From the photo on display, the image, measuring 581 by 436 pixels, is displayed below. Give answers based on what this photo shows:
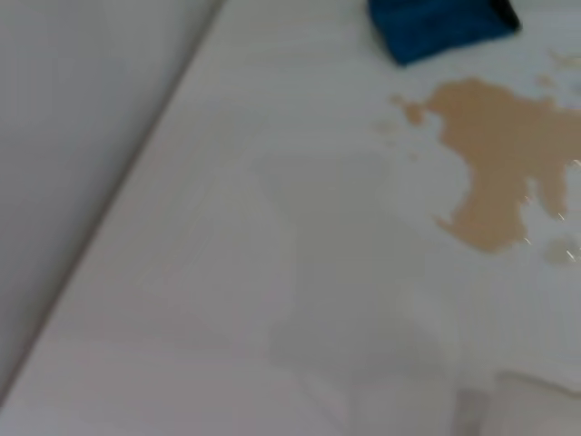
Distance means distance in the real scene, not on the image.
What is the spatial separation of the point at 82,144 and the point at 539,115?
342 mm

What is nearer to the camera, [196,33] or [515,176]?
[515,176]

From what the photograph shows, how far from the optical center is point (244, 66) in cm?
51.1

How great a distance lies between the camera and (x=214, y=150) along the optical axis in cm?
45.7

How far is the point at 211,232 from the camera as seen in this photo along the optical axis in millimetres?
407

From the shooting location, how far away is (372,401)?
0.316 meters

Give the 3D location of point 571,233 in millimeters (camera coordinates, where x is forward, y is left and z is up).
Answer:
(350, -180, -8)

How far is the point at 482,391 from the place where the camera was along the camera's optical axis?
30.7 centimetres

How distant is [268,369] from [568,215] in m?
0.214

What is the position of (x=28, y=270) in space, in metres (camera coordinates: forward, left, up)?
(0.396, 0.181, -0.035)

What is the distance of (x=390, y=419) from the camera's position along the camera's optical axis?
0.309 metres

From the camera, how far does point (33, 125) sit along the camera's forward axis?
0.390 meters

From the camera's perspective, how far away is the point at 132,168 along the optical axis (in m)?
0.470

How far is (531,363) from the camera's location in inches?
12.22

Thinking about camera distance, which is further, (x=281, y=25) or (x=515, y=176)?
(x=281, y=25)

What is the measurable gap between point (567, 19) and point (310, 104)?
0.732ft

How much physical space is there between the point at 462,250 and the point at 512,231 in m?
0.034

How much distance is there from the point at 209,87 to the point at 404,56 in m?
0.174

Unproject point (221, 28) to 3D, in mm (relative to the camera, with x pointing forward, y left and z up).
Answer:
(552, 62, 191)

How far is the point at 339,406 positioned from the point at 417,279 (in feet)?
0.308

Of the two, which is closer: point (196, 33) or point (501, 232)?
point (501, 232)
